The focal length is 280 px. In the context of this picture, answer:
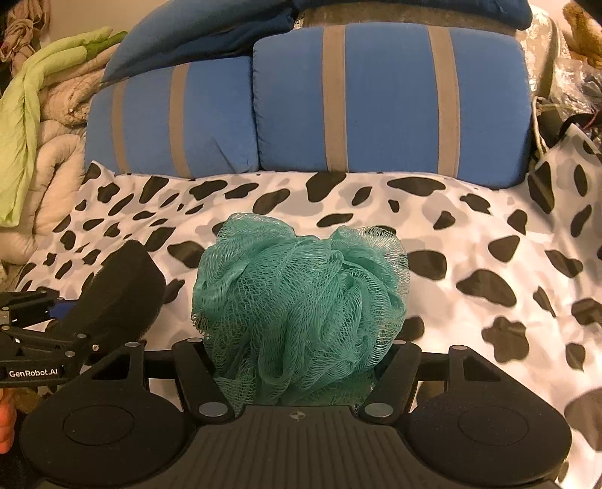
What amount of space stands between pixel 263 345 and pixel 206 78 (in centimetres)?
67.2

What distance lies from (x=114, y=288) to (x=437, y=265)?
1.188 ft

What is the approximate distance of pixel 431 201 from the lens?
0.414 m

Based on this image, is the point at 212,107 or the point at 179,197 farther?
the point at 179,197

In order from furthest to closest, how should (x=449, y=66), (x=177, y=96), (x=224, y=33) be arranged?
(x=177, y=96) > (x=224, y=33) > (x=449, y=66)

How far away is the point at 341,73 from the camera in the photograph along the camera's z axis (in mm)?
441

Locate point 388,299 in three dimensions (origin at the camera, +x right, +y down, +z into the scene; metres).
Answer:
(0.029, 0.012, 0.087)

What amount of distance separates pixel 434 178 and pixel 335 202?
199 millimetres

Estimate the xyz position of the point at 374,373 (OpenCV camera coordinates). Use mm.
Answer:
(25, 36, 85)

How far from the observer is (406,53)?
383 mm

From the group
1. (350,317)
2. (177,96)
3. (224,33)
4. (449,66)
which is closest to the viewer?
(350,317)

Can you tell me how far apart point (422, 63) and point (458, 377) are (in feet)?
1.748

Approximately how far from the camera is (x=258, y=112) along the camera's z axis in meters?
0.544

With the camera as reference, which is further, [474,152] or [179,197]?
[179,197]

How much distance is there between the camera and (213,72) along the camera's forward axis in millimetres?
528

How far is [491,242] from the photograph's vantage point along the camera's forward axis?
1.111 ft

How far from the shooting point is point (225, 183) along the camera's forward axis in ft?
2.008

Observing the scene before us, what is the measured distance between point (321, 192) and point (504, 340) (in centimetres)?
40.3

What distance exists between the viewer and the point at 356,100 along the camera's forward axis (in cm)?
45.6

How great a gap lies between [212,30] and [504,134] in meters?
0.663

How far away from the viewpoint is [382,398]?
61 mm

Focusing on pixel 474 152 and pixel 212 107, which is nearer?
pixel 474 152

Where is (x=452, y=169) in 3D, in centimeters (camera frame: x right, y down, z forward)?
(29.3, -17.6, 45.7)
